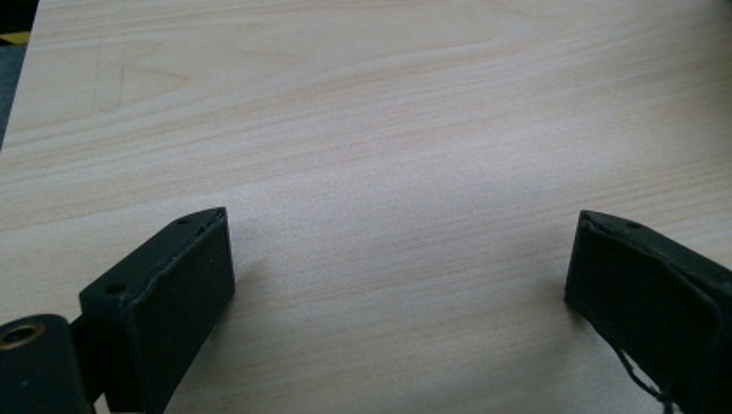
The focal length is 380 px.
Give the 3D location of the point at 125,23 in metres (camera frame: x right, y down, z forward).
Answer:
(-0.097, -0.074, 0.150)

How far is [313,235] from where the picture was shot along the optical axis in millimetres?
106

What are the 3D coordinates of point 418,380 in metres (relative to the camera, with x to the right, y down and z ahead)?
(0.013, 0.041, 0.089)

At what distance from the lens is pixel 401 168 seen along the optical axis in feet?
0.380

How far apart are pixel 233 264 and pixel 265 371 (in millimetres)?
29

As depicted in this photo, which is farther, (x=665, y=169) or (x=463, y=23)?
(x=463, y=23)

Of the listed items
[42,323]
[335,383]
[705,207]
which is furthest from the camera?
[705,207]

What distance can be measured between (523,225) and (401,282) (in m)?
0.039

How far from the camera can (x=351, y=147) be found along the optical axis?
0.393 ft

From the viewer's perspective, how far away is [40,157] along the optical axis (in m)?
0.120

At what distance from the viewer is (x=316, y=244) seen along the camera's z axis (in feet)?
0.344

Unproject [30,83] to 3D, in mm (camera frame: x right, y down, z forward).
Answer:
(-121, -45, 135)

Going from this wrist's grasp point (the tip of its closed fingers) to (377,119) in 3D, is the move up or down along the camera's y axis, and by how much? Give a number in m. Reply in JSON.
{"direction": "up", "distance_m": 0.037}

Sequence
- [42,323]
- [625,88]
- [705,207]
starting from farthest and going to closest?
[625,88] > [705,207] > [42,323]

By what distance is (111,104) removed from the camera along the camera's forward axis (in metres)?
0.130

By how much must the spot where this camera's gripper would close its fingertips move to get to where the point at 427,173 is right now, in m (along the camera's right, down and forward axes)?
(0.009, -0.018, 0.001)

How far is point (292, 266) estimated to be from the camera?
10.2 centimetres

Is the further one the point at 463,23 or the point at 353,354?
the point at 463,23

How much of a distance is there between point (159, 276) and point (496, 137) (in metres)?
0.103

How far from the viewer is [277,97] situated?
5.12 inches

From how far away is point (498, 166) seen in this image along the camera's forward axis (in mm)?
116

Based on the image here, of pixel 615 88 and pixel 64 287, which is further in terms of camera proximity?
pixel 615 88

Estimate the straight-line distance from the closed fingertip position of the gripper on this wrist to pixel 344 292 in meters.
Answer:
0.026

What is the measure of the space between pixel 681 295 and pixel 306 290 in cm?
7.8

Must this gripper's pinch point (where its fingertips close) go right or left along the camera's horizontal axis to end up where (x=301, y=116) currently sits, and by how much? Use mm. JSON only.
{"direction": "left", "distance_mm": 31}

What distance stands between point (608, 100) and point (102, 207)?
0.167 m

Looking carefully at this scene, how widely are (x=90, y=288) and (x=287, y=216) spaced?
0.185 ft
